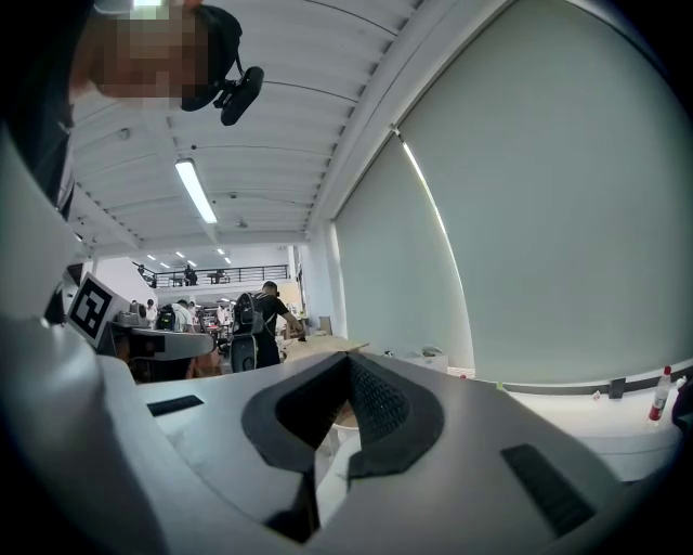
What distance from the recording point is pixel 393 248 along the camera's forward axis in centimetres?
142.6

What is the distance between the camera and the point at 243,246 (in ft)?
9.999

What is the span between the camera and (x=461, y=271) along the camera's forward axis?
0.868 metres

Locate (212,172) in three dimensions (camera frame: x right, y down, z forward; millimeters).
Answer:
(-1635, -1193, 1474)

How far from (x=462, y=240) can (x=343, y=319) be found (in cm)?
190.9

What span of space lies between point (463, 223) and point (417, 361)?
1.004 metres

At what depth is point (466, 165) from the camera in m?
0.735

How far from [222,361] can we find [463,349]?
13.262ft

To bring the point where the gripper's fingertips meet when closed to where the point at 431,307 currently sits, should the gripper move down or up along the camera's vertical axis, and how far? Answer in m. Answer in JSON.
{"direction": "down", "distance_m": 0.211}

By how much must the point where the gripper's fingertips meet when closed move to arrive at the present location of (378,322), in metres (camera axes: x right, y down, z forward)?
(0.344, 0.504, 1.609)

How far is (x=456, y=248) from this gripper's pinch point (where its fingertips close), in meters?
1.049

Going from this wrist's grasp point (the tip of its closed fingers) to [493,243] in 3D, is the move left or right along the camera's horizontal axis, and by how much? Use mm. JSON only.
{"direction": "right", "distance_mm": 768}

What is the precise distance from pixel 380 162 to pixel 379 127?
1.101 ft

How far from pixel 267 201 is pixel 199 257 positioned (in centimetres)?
452.1

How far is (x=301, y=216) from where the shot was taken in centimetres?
296.4

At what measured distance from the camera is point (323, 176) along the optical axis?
6.795 ft

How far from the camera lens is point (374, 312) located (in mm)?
1783

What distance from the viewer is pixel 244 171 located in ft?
5.383

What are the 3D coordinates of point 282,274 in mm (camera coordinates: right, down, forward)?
(-2208, 122, 5309)

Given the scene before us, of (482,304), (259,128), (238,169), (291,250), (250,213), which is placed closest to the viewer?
(482,304)

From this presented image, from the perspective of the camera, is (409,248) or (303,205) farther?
(303,205)

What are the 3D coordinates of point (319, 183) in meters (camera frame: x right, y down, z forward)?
(-0.401, -1.278, 2.213)

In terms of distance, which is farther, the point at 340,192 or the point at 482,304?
the point at 340,192

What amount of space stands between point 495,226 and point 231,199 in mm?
2985

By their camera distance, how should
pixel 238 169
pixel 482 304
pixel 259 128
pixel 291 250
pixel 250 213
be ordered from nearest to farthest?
1. pixel 482 304
2. pixel 259 128
3. pixel 238 169
4. pixel 250 213
5. pixel 291 250

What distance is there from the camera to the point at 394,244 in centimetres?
141.4

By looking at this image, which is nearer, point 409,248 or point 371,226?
point 409,248
